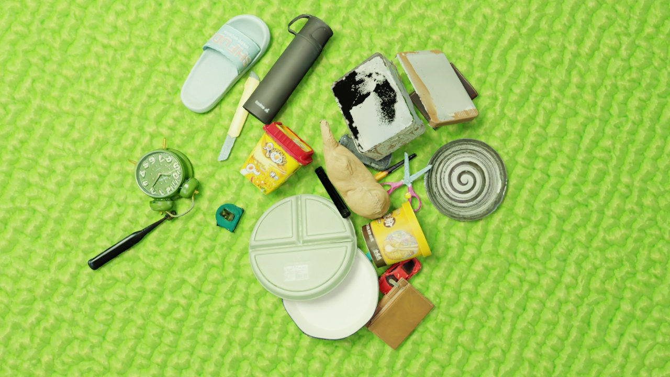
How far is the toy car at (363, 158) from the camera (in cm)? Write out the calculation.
Edge pixels: (338, 142), (389, 164)
Physical span across the line of sight ≈ 12.0 cm
Span in pixels = sqrt((389 - 338)^2 + (164 - 142)^2) = 56 px
Focal length ≈ 480 px
Depth = focal length * physical span / span in pixels = 480 * 12.0 / 56 = 102.9 cm
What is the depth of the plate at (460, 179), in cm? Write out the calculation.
Edge pixels: (423, 179), (508, 179)
Physical span across the line of sight ≈ 18.2 cm
Span in pixels = 508 - 423 = 85 px
Depth = focal length * physical span / span in pixels = 480 * 18.2 / 85 = 102.8 cm
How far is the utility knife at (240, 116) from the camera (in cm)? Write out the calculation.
Edge pixels: (255, 73), (224, 161)
Physical span across the line of sight ≈ 20.2 cm
Span in pixels = sqrt((255 - 224)^2 + (161 - 73)^2) = 93 px
Depth = focal length * physical span / span in pixels = 480 * 20.2 / 93 = 104.3 cm
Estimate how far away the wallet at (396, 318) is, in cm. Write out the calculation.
Edge pixels: (418, 290), (378, 337)
Physical span across the line of sight ≈ 13.0 cm
Span in pixels = sqrt((418 - 378)^2 + (337 - 290)^2) = 62 px
Depth = focal length * physical span / span in pixels = 480 * 13.0 / 62 = 100.6 cm
